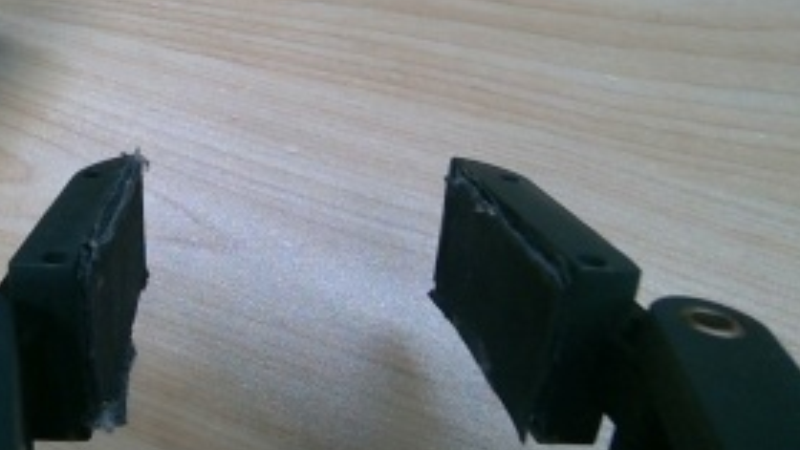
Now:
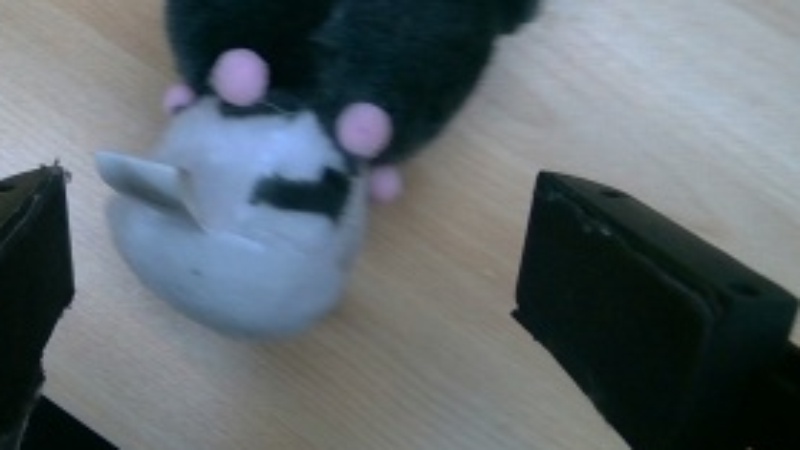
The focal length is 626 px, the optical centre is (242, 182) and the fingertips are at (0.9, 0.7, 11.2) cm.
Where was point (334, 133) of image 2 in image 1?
out of view
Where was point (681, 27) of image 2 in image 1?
[150, 77]
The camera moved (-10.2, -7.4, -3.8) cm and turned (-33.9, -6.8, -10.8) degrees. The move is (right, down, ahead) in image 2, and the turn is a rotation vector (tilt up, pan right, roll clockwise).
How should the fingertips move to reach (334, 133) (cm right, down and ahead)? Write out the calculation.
Match in image 1: out of view, so can't triangulate
Estimated depth ≈ 12.0 cm
Right of the camera = (x − centre x) × depth / focal length = (334 − 242) × 12.0 / 626 = 1.8 cm
Down from the camera = (y − centre y) × depth / focal length = (133 − 182) × 12.0 / 626 = -0.9 cm
From the fingertips = (right, down, depth) − fingertips = (1.8, -0.9, 12.0) − (0.9, 0.7, 11.2) = (0.9, -1.6, 0.8) cm
Between the fingers? maybe
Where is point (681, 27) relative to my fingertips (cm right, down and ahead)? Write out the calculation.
Match in image 1: (150, 77)
Lens distortion: small
Without the rotation = (150, 77) rotated by (33.9, 6.8, 10.8) degrees = (280, -420)
Shift in y = -420 − 27 = -447 px
Pixels from centre = -420 − 182 = -602 px
Depth = (focal length × move down − pixels from centre × move ahead) / shift = (626 × (-7.4) − (-602) × (-3.8)) / (-447) = (-4632.4 − 2287.6) / (-447) = -6920 / (-447) = 15.5 cm
Right of the camera = (x − centre x) × depth / focal length = (681 − 242) × 15.5 / 626 = 10.9 cm
Down from the camera = (y − centre y) × depth / focal length = (27 − 182) × 15.5 / 626 = -3.8 cm
From the fingertips = (right, down, depth) − fingertips = (10.9, -3.8, 15.5) − (0.9, 0.7, 11.2) = (10.0, -4.5, 4.3) cm
Between the fingers? no
